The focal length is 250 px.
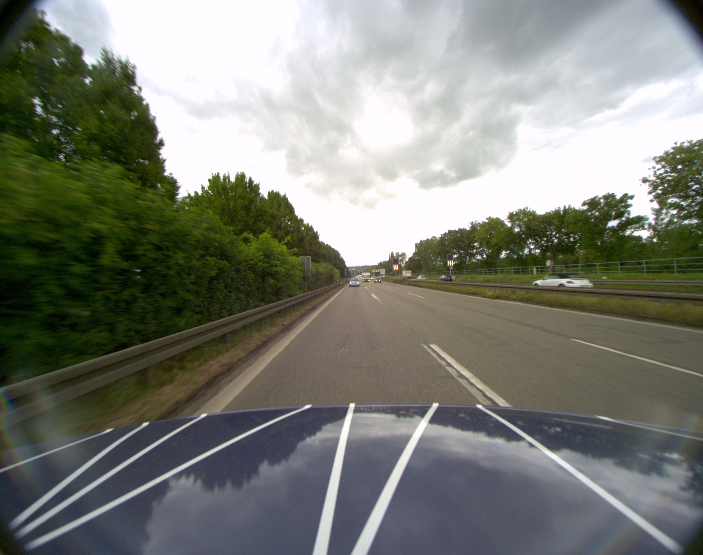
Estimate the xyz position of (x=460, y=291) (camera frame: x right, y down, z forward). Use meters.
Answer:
(9.11, 0.99, 20.85)

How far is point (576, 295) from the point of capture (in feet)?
34.3

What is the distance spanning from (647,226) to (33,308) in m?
42.2

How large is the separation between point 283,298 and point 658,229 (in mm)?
38824

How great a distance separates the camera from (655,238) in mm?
28532

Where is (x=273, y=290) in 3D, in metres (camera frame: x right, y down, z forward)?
(-3.13, 0.42, 9.79)

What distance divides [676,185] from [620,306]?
75.0ft

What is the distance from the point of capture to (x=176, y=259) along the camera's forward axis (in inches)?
179

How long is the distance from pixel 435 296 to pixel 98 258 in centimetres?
1801

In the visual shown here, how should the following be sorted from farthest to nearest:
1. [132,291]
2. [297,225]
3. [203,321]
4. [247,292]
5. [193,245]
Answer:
1. [297,225]
2. [247,292]
3. [203,321]
4. [193,245]
5. [132,291]

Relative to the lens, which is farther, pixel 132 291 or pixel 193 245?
pixel 193 245

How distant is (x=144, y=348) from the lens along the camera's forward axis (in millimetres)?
4069

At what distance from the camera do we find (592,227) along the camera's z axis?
29.9 meters

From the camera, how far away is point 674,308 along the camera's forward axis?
278 inches

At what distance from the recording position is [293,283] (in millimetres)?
12665

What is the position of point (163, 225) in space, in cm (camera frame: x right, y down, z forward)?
(-327, -94, 427)

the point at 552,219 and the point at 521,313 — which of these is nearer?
the point at 521,313

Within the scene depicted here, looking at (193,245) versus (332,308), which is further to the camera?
(332,308)

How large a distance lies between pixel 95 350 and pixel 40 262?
3.84ft

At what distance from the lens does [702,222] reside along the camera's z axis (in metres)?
19.3

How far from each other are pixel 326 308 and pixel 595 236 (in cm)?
3472

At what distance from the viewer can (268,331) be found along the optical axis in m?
7.36

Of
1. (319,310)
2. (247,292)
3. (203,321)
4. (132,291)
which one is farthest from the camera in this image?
(319,310)
